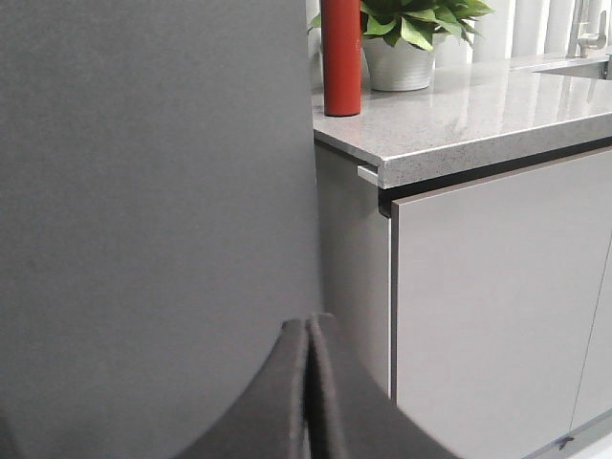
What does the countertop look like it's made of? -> Speckled grey stone
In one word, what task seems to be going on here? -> Unclear
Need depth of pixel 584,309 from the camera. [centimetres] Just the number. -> 108.8
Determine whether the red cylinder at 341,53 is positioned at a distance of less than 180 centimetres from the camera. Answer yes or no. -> yes
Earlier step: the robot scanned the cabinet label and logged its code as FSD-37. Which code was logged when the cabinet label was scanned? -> FSD-37
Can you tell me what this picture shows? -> A dark grey panel fills the left side, next to a pale cabinet whose speckled counter holds a red cylinder and a leafy plant in a light-coloured pot, with a blurry dark gripper-like shape at the bottom.
